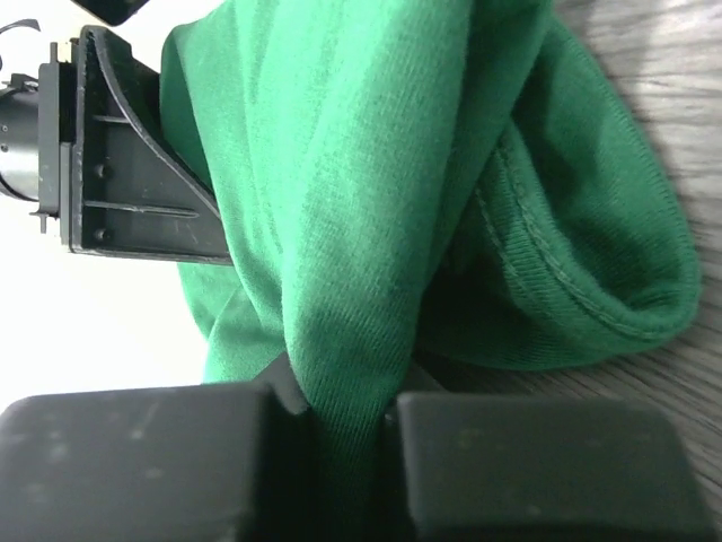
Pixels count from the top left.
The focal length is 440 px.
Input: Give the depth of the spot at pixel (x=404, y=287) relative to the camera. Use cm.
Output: 9.1 cm.
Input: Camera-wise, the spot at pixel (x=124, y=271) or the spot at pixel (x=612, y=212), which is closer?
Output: The spot at pixel (x=612, y=212).
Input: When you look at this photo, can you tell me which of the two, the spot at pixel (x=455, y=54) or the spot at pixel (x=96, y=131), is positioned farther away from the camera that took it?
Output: The spot at pixel (x=96, y=131).
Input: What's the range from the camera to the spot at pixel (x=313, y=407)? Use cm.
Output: 7.0 cm.
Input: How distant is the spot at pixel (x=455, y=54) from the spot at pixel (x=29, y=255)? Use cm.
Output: 70.6 cm.
